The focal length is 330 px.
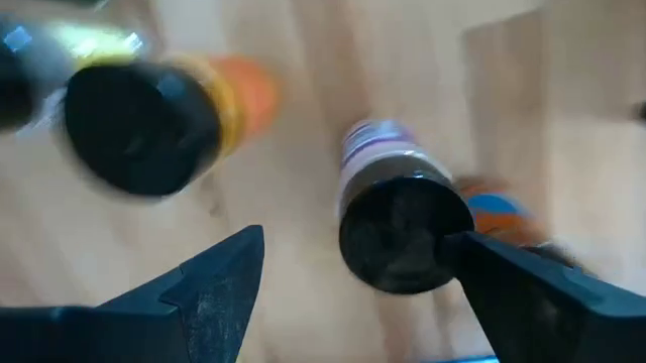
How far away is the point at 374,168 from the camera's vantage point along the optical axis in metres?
0.12

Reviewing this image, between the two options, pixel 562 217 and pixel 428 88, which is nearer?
pixel 428 88

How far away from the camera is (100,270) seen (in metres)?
0.26

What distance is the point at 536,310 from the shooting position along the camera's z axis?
0.07 meters

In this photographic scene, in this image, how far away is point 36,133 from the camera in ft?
0.72

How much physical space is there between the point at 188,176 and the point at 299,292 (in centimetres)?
18.0

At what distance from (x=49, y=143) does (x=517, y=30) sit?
0.30m

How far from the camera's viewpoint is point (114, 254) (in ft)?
0.83

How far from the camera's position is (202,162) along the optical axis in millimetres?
99

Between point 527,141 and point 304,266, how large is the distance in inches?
6.75

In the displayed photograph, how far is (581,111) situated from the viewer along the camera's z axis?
19.0 cm

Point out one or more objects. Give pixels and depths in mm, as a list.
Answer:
- purple-labelled jar [394,218]: 106 mm
- orange jar [150,116]: 91 mm

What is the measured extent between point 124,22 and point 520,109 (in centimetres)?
23.9

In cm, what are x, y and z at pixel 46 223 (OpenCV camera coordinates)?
(-21.4, 3.1, 24.6)

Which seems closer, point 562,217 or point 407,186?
point 407,186

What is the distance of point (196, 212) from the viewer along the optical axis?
233mm

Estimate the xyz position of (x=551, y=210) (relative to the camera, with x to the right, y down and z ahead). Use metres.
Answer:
(0.148, 0.019, 0.214)
